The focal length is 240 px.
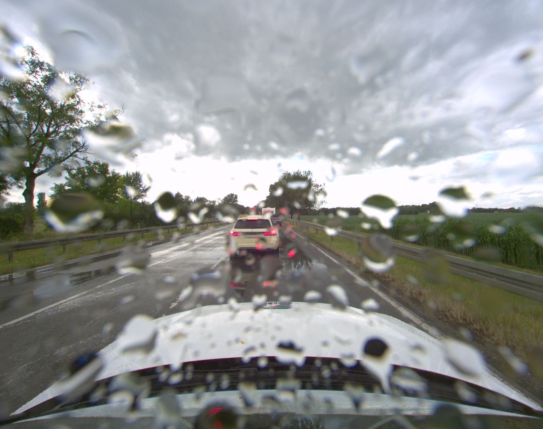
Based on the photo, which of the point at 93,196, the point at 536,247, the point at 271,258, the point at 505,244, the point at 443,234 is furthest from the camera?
the point at 93,196

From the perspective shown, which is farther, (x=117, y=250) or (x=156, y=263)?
(x=117, y=250)

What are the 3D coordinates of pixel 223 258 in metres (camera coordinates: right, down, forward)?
(-1.64, 1.49, 8.06)

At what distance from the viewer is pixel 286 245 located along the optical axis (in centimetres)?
790

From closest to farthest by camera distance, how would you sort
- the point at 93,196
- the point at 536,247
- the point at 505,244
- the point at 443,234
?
the point at 536,247, the point at 505,244, the point at 443,234, the point at 93,196

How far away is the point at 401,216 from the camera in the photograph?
77.2 ft

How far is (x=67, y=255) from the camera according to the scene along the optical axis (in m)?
9.15

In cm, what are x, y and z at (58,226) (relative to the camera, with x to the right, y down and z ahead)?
(-3022, 161, 3336)

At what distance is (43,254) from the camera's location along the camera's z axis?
9.80 meters

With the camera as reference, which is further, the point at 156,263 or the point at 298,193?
the point at 298,193

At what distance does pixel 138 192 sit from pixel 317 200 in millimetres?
38510

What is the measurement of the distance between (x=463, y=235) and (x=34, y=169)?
83.1 feet

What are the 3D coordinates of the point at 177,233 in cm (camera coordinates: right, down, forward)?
(-767, 150, 1940)

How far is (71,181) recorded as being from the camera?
36484 millimetres

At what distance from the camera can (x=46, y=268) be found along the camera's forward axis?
732cm

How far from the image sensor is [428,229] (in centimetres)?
1627

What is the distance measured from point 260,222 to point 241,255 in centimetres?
129

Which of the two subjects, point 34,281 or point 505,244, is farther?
point 505,244

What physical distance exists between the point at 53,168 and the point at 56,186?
94.0 feet

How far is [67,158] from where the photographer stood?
48.3 ft

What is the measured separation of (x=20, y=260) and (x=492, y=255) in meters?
20.4

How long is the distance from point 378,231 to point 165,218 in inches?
1523

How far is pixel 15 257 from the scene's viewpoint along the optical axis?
9095 millimetres
